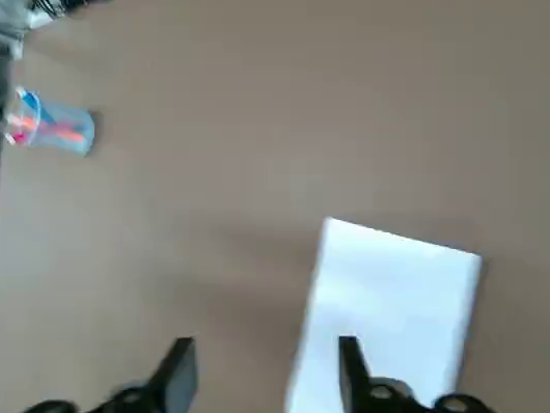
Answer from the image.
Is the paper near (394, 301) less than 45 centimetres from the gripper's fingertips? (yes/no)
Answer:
Yes
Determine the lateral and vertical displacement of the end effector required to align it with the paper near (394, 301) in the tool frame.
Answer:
Right: 10.1 centimetres / down: 5.2 centimetres
